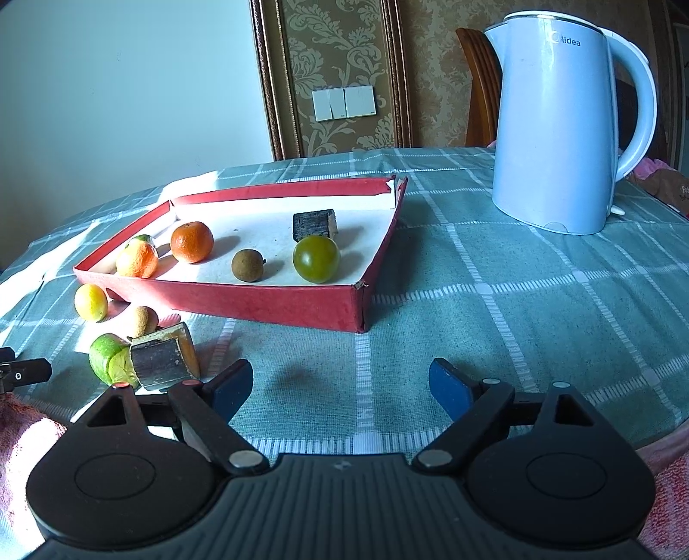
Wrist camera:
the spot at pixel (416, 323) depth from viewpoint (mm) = 195
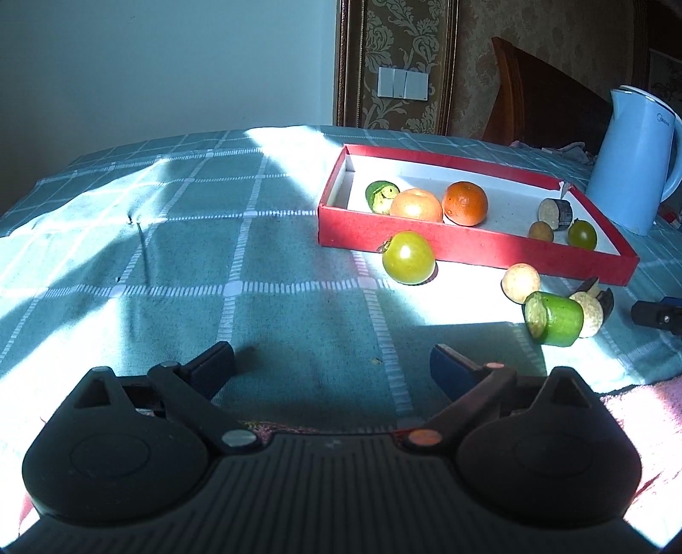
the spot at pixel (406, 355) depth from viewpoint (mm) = 163
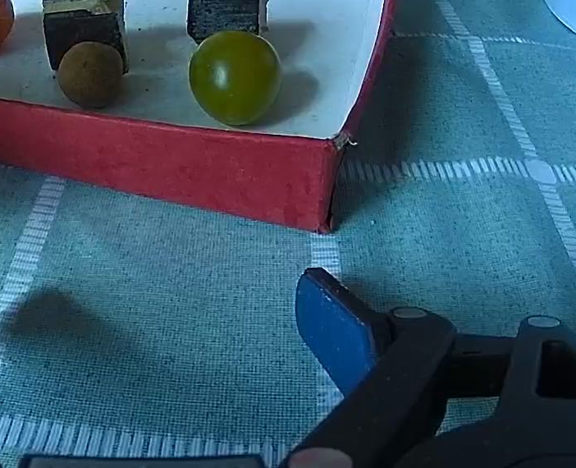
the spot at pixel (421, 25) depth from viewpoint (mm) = 304
